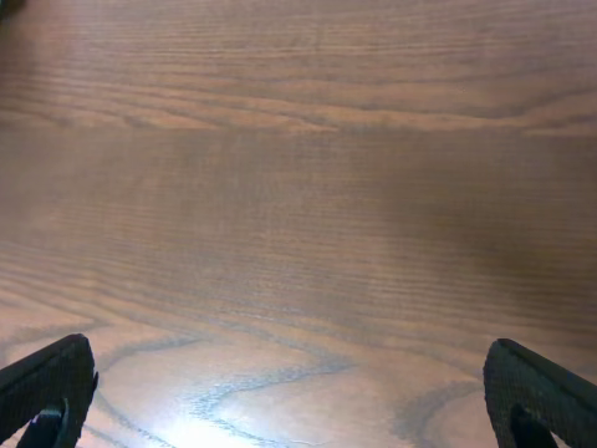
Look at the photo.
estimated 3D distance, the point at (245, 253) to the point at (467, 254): 6 in
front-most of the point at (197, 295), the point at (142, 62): the point at (197, 295)
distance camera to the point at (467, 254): 11 in
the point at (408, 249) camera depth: 12 in
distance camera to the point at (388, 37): 14 in
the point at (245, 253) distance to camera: 12 in
